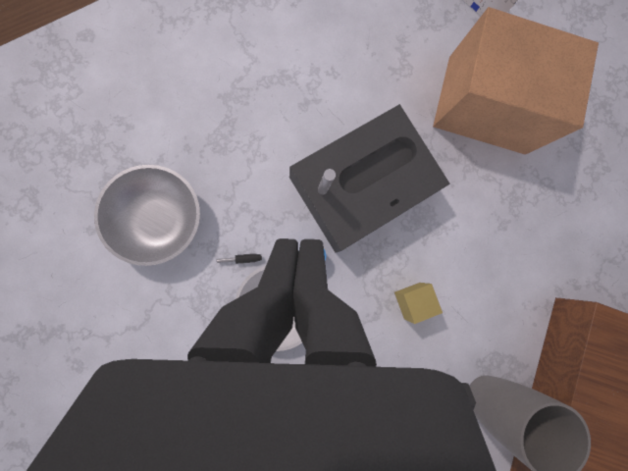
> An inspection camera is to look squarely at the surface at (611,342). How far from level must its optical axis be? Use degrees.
90
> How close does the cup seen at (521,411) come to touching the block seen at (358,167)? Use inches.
6.9
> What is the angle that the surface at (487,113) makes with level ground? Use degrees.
90
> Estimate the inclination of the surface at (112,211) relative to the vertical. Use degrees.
38
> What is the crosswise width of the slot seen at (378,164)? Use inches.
1.0
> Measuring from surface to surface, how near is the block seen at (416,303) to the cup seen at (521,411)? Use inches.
3.0
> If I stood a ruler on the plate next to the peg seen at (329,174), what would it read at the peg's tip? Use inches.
2.0
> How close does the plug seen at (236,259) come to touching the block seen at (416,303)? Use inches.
5.3
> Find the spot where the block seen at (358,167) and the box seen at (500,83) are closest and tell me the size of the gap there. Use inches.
1.5
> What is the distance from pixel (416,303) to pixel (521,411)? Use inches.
4.4
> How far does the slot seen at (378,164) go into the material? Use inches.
0.5
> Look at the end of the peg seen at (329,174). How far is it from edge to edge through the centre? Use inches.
0.3
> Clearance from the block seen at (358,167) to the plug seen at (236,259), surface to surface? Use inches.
2.5
